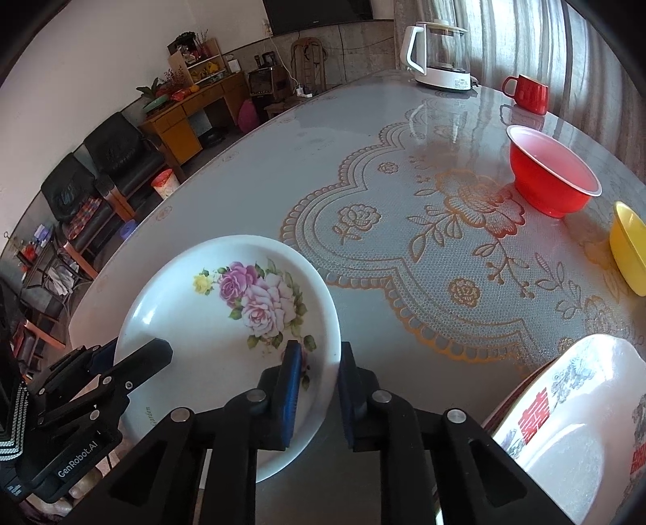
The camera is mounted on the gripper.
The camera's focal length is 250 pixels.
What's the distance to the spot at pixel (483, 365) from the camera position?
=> 10.9 centimetres
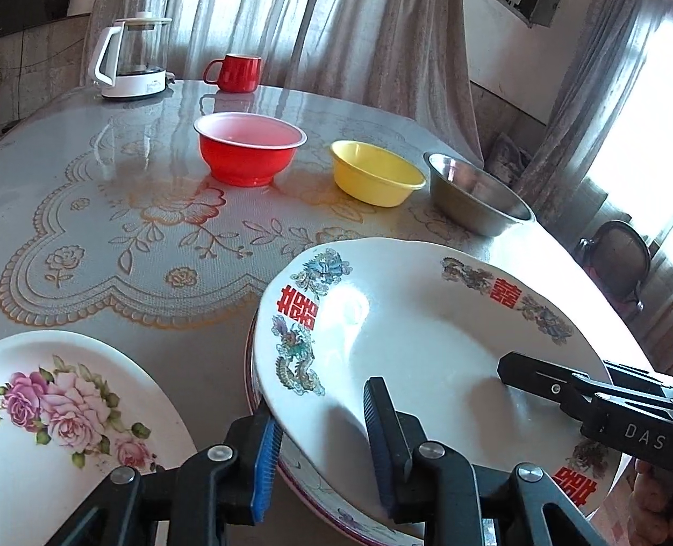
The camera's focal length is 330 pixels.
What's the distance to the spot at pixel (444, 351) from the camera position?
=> 18.7 centimetres
